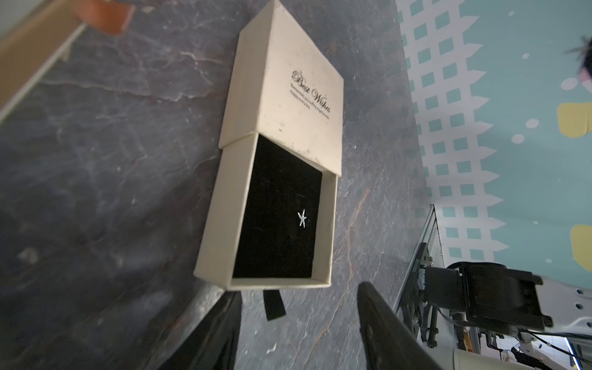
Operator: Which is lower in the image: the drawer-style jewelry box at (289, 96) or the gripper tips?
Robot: the gripper tips
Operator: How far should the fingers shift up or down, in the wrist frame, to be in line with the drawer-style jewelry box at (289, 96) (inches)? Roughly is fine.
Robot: 3 inches up
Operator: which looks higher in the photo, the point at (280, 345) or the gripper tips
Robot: the gripper tips
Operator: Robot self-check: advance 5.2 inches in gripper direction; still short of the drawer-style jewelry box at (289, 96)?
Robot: no
